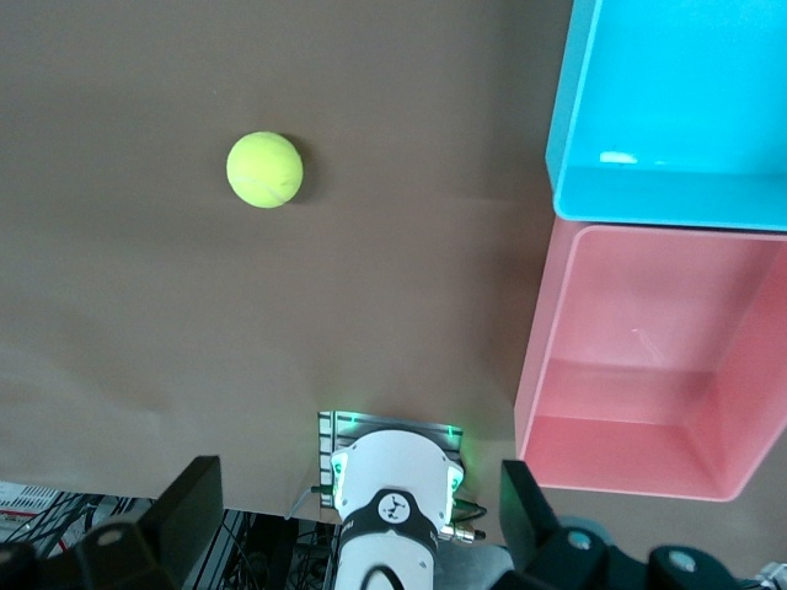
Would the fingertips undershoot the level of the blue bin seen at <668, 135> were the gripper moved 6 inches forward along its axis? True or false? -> true
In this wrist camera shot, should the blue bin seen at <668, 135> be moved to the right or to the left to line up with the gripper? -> left
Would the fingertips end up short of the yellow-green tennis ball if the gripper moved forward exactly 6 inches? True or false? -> true
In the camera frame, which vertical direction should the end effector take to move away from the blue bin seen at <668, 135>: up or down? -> down
